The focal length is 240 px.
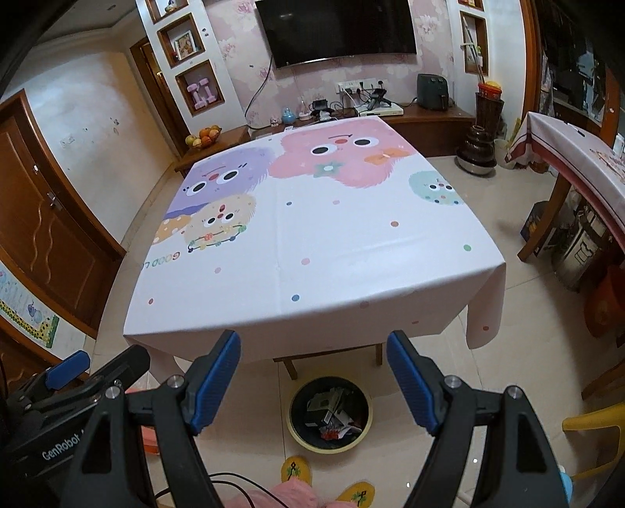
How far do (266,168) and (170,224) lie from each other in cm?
27.5

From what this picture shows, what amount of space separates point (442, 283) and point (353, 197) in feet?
0.710

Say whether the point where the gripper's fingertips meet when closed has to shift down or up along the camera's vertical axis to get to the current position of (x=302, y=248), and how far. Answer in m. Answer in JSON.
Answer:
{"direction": "up", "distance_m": 0.068}

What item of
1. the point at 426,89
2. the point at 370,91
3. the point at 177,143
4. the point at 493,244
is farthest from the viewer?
the point at 177,143

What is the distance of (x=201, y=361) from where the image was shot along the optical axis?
0.300 ft

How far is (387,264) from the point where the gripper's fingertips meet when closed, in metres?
0.211

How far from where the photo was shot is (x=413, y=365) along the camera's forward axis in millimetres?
90

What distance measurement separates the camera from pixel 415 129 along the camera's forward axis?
1.392 m

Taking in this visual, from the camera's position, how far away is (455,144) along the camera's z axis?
1.474 metres

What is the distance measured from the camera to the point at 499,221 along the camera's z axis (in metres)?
1.096

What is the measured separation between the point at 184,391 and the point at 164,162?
3.450m

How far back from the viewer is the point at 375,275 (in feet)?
1.002

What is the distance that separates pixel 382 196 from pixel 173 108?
347.7 cm

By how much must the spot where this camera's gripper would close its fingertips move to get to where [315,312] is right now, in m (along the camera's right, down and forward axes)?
(0.001, 0.019, 0.169)

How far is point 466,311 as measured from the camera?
0.859 meters

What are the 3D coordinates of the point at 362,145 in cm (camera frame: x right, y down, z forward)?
(12.3, -30.7, 53.2)

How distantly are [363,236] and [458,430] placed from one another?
1.028ft

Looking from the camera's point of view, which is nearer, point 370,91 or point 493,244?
point 493,244

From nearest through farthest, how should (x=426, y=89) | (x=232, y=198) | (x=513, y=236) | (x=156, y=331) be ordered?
(x=156, y=331), (x=232, y=198), (x=513, y=236), (x=426, y=89)

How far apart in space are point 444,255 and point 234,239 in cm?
34.3

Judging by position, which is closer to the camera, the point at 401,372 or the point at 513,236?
the point at 401,372

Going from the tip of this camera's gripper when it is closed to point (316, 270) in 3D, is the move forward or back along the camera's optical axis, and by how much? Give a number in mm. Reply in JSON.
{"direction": "forward", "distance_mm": 201}

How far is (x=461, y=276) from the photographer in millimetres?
278

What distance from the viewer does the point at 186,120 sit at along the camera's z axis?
138.4cm

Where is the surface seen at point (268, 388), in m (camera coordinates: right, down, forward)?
(-0.179, 0.476, 0.862)

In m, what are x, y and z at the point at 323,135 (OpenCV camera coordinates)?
(0.029, -0.389, 0.620)

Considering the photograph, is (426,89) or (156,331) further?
(426,89)
